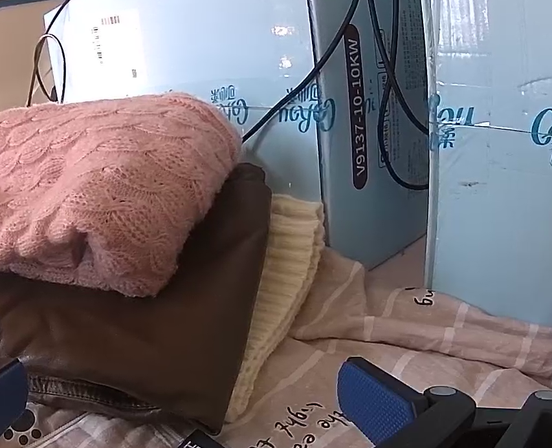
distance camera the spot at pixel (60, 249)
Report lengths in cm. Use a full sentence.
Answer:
The spot at pixel (60, 249) sits 23.0 centimeters from the camera.
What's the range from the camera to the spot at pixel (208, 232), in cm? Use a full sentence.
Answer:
The depth of the spot at pixel (208, 232) is 27.8 centimeters.
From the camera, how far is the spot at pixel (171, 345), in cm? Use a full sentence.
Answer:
The distance from the camera to the spot at pixel (171, 345) comes out to 21.6 centimeters.
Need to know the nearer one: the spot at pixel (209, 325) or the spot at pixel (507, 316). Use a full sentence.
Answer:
Of the spot at pixel (209, 325) and the spot at pixel (507, 316), the one in front from the camera's view is the spot at pixel (209, 325).
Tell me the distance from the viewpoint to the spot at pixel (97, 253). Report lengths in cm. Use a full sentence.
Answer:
Seen from the camera, the spot at pixel (97, 253) lies at a depth of 22.6 centimeters.
